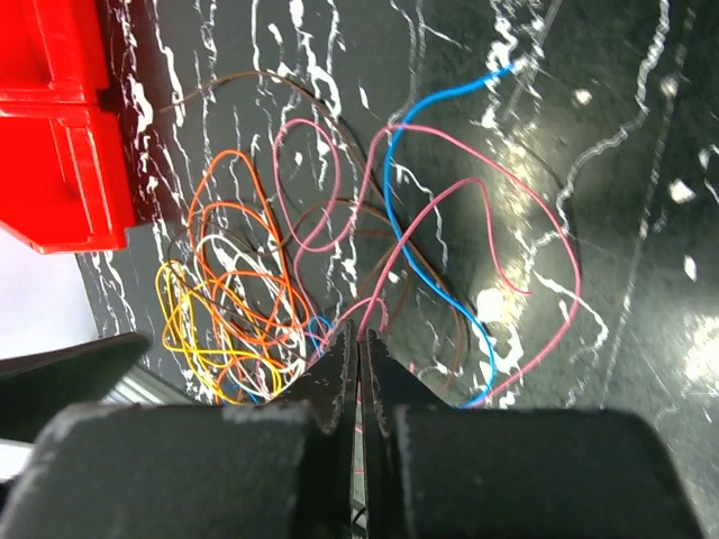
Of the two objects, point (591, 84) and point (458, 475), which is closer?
point (458, 475)

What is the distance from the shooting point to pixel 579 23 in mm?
156

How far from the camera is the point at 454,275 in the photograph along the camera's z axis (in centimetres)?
22.2

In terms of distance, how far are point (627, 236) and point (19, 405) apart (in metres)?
0.28

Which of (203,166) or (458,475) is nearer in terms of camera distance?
(458,475)

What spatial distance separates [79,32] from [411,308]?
1.035 ft

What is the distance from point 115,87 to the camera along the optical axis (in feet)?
1.18

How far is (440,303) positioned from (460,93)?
103 mm

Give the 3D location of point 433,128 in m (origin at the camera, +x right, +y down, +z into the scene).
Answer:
(0.032, -0.068, 0.203)

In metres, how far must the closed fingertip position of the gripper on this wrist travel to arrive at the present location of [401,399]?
0.07

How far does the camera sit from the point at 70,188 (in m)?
0.48

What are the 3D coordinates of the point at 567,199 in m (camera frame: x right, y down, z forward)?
(0.083, -0.030, 0.178)

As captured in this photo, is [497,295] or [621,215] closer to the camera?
[621,215]

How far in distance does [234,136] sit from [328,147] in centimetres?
8.3

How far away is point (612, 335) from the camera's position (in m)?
0.18

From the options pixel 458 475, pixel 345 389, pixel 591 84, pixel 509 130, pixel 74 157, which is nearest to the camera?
pixel 458 475

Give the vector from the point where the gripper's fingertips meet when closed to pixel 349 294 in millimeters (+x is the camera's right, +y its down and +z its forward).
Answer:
(-7, -7, 122)

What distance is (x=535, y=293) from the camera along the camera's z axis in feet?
0.65

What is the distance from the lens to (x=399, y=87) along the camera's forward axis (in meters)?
0.21

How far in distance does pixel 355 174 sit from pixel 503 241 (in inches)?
3.46

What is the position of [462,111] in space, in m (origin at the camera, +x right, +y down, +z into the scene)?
(0.043, -0.071, 0.192)

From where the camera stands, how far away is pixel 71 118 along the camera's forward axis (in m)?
0.33

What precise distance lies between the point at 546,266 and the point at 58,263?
0.64 m

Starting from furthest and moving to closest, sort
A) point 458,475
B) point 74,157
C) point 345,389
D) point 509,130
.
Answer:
point 74,157 > point 509,130 > point 345,389 > point 458,475

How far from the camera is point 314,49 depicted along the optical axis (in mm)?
230

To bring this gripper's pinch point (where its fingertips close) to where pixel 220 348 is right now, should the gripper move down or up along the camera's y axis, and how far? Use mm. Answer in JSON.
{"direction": "down", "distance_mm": 47}

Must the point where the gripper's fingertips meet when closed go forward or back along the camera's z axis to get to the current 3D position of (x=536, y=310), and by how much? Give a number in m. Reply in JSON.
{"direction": "forward", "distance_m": 0.052}
